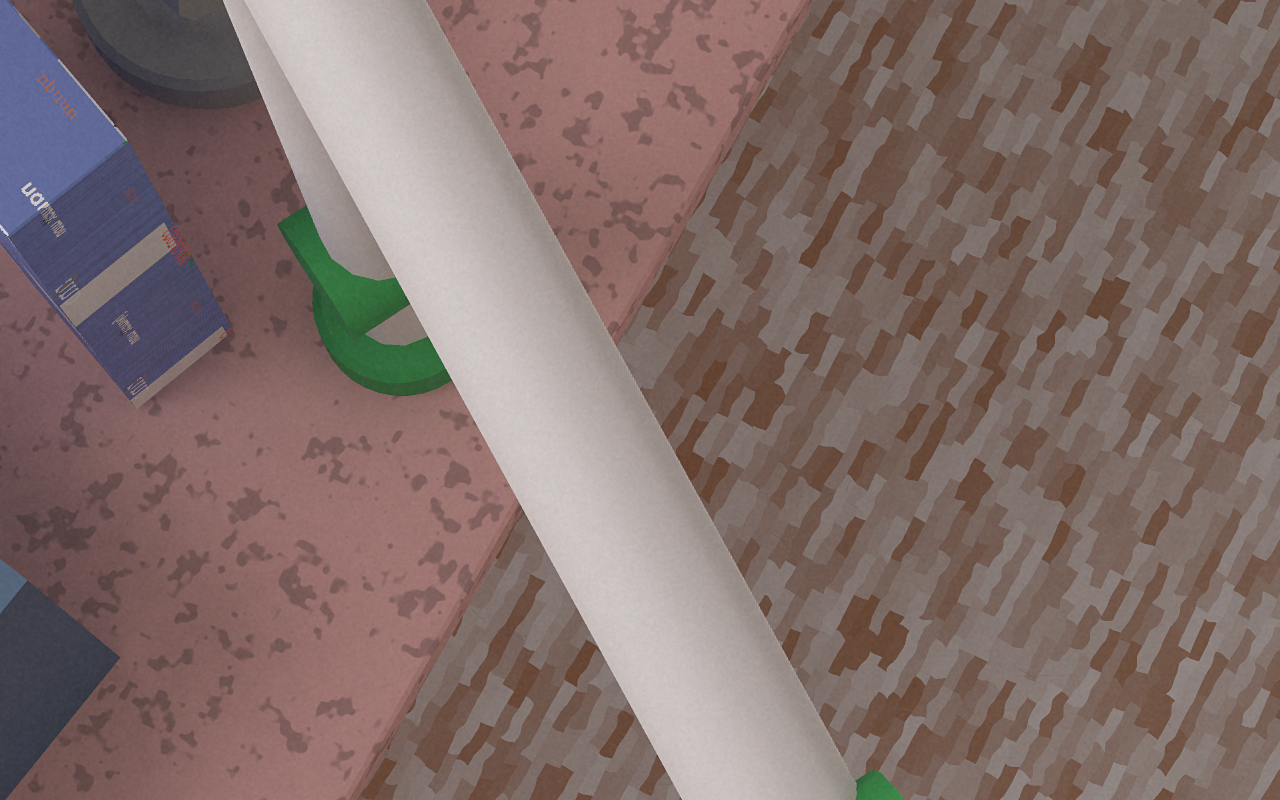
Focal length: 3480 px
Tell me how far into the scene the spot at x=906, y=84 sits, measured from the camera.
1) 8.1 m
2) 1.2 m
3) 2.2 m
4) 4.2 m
3) 2.2 m
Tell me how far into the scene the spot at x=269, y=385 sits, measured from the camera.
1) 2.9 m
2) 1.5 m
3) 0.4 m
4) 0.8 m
2) 1.5 m
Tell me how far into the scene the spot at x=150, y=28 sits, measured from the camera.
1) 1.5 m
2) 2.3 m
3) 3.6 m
1) 1.5 m
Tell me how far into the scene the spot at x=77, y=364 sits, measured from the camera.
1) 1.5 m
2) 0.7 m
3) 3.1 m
1) 1.5 m
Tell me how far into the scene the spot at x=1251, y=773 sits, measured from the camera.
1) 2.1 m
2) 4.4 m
1) 2.1 m
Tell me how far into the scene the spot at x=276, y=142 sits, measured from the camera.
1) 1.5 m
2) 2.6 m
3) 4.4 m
1) 1.5 m
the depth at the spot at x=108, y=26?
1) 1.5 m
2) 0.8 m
1) 1.5 m
